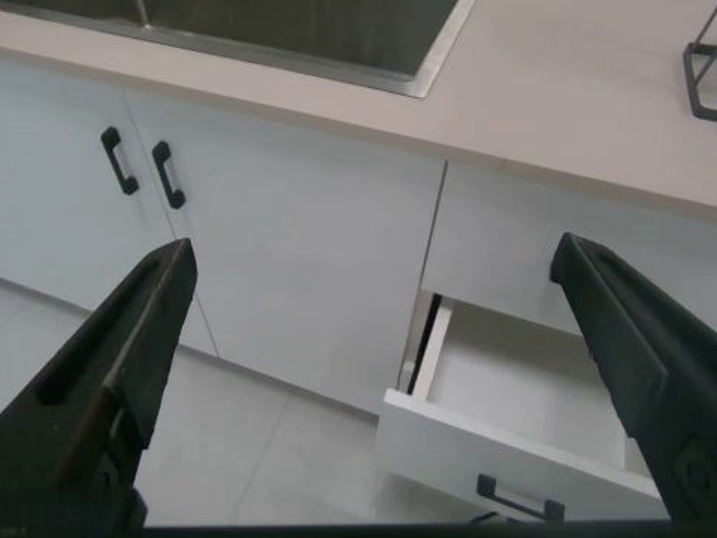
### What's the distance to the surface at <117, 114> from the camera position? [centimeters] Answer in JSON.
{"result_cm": 59.5}

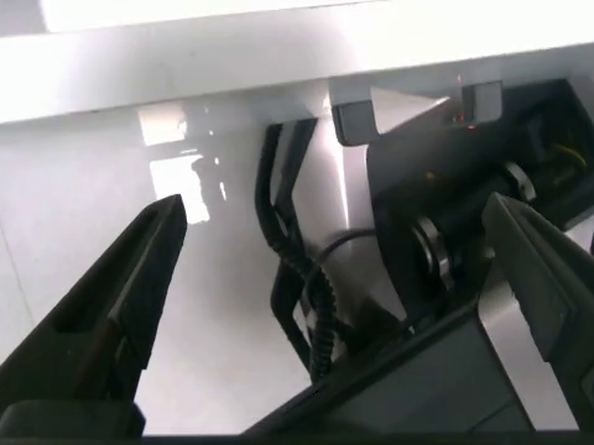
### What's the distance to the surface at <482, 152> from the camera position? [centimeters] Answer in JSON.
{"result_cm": 53.3}

